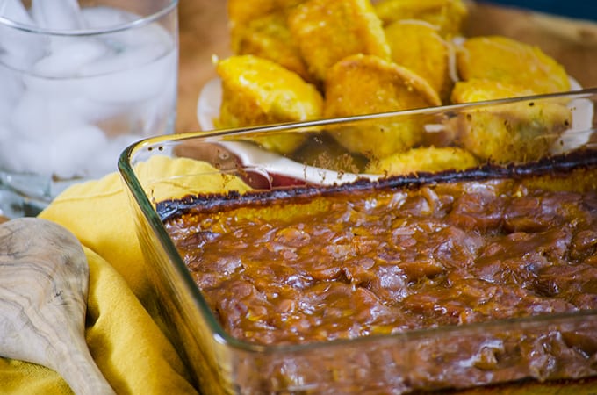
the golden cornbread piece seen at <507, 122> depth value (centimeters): 60.4
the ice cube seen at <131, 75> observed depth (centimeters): 66.0
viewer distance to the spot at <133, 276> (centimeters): 57.5
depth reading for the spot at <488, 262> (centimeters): 53.9
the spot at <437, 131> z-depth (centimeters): 60.2
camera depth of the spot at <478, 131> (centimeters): 60.2
